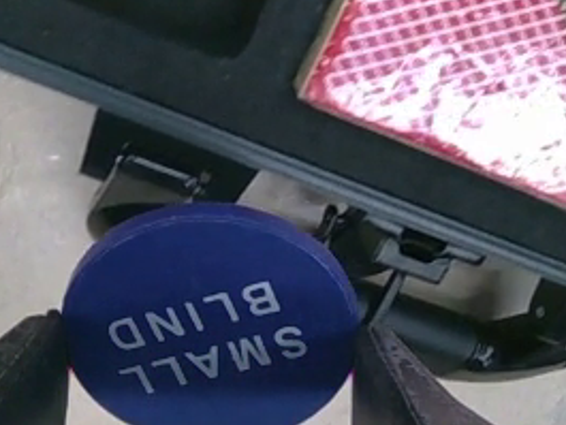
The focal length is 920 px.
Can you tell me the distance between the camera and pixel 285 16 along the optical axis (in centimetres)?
18.1

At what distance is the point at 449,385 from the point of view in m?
0.294

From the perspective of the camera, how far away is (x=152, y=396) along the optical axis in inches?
5.91

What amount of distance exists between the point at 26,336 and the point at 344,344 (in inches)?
1.93

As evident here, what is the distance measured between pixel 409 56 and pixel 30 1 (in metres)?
0.074

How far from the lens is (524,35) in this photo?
182mm

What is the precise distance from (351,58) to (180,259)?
62mm

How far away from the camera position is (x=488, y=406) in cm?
29.9

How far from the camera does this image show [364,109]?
0.603ft

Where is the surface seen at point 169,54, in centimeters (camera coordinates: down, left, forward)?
(-3.1, 2.3, 18.1)

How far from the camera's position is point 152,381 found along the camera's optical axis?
0.148 metres

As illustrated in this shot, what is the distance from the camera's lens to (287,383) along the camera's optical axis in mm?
150

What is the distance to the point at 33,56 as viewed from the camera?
17.8cm

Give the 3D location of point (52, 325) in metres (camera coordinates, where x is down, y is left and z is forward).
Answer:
(0.017, 0.034, 0.135)

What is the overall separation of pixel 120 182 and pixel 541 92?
92mm

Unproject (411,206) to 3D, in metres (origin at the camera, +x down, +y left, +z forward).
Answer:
(-0.001, -0.028, 0.204)
